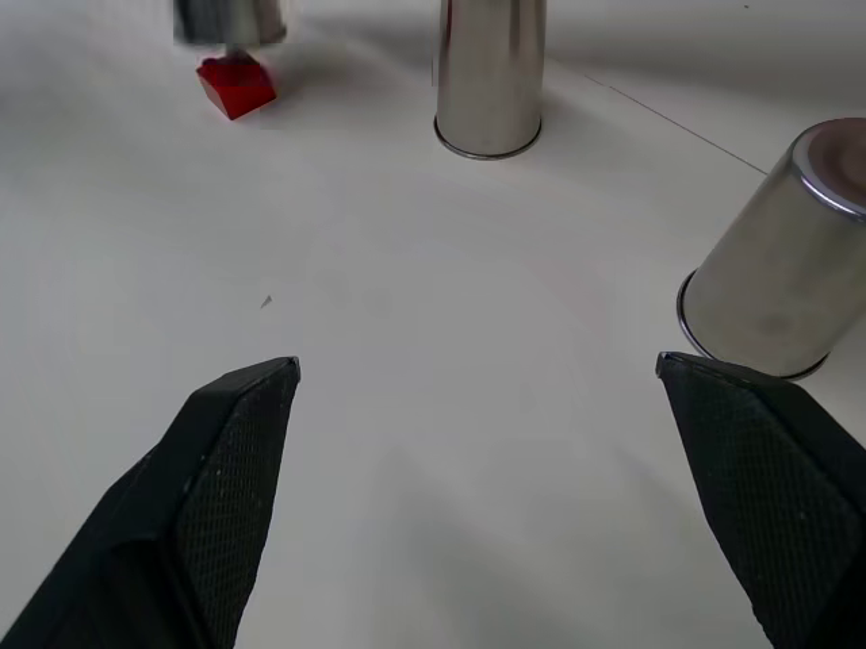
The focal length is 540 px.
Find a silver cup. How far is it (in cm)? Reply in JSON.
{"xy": [491, 39], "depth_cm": 24.6}
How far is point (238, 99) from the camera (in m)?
0.310
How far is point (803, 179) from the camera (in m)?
0.164
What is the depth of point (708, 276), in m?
0.217
